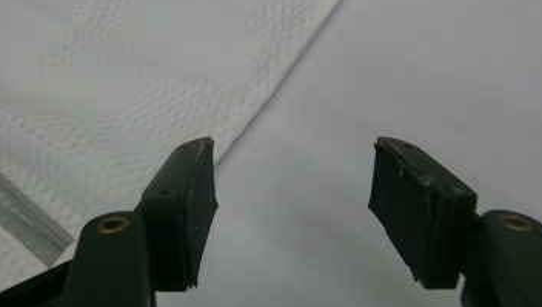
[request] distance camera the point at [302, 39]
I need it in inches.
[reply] Estimated at 8 inches.
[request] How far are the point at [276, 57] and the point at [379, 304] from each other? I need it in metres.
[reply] I get 0.13 metres.
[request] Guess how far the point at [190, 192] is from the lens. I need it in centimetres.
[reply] It's 8 centimetres away.
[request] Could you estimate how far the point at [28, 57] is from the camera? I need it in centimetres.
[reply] Its depth is about 22 centimetres.
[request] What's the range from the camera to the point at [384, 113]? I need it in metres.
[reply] Maybe 0.17 metres.
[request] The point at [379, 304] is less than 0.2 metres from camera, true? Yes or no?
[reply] Yes.
